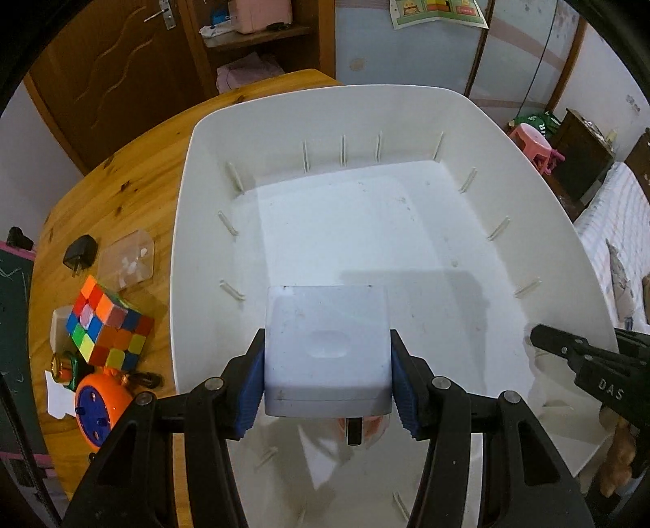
Identify the one closer to the camera: the white bin seen at (190, 211) or the white square plug block seen at (325, 324).
Answer: the white square plug block
Which has the larger distance to the camera, the case seen at (375, 431) or the wooden table seen at (122, 182)?
Answer: the wooden table
At what distance from the camera does the point at (458, 171) appear? Measure in cm. No need to be exact.
Answer: 22 cm
What's the camera depth reading for the point at (148, 121)? Measure in cm. No need to be exact.
Answer: 90 cm
Is the camera more than 160 cm away from the point at (216, 69)?
Answer: nope
